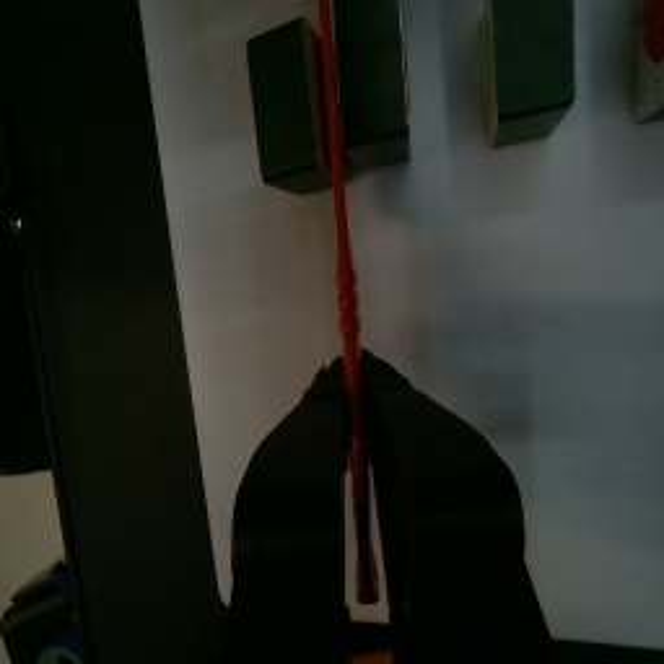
Question: In this picture, how far from the camera is point 175,535? No need to be exact.
Answer: 22 cm

Question: In this picture, how far from the camera is point 317,76? No need to be exact.
Answer: 14 cm

Question: In this picture, how far from the camera is point 595,278? No need to be exact.
Answer: 15 cm

Question: In this picture, how far from the camera is point 22,45? No need to be exact.
Answer: 22 cm

Question: In this picture, how far from the camera is point 584,79? No need to be exact.
Answer: 14 cm

